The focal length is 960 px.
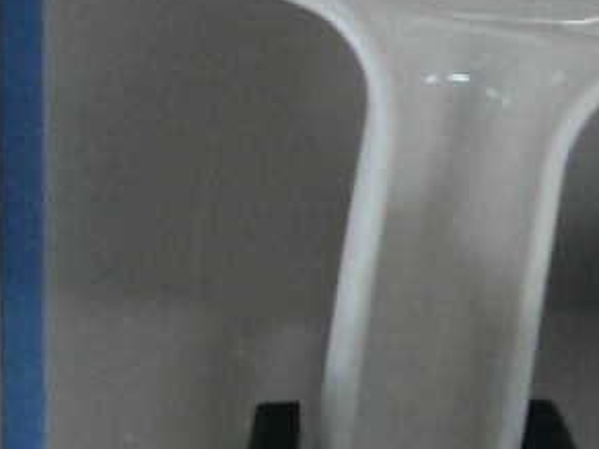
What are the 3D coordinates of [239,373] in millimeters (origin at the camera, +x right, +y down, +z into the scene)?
(-14, 34, 222)

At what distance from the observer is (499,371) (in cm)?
15.9

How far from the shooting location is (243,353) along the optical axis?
221 millimetres

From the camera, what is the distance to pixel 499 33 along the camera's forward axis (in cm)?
16.3

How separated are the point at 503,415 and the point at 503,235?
3.0 centimetres

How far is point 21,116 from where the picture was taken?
0.688ft

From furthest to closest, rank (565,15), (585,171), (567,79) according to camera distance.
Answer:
(585,171) → (565,15) → (567,79)

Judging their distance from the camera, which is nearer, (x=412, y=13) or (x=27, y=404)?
(x=412, y=13)

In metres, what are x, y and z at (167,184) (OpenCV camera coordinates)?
(-0.029, -0.009, 0.213)

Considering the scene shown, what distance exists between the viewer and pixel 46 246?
0.707ft

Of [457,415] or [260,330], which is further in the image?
[260,330]

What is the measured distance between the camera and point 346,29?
0.16 metres

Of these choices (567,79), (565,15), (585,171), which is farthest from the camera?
(585,171)

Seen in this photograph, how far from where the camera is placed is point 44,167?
21.2cm

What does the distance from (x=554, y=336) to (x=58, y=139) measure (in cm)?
12.0

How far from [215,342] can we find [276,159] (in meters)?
0.04

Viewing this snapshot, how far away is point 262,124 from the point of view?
210 mm

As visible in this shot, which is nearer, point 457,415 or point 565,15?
point 457,415

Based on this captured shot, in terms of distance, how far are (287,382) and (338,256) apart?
0.03 meters

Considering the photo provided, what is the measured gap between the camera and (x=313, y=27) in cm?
20.5

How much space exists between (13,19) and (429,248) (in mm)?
104

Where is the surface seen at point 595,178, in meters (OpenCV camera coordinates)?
(0.066, -0.010, 0.212)

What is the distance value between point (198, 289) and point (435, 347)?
0.235ft
